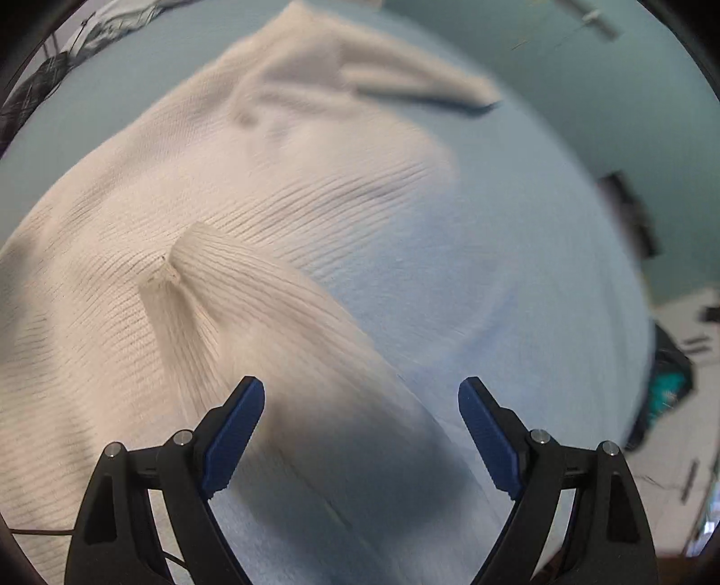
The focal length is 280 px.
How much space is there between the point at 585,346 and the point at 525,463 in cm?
26.3

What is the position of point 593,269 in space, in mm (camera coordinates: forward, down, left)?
(261, -47, -301)

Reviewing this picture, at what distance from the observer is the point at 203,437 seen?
6.8cm

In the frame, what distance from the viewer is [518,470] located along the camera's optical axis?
59 millimetres

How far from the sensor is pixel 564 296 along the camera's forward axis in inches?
9.07

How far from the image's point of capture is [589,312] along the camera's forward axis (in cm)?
24.1

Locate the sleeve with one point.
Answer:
(252,315)

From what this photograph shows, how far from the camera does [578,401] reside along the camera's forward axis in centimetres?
21.3

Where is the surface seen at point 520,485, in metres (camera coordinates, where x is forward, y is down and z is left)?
(0.055, 0.049, -0.045)

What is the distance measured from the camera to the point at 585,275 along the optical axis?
25.1 cm

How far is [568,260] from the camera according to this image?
0.806ft

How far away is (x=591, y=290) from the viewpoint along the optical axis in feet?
0.821
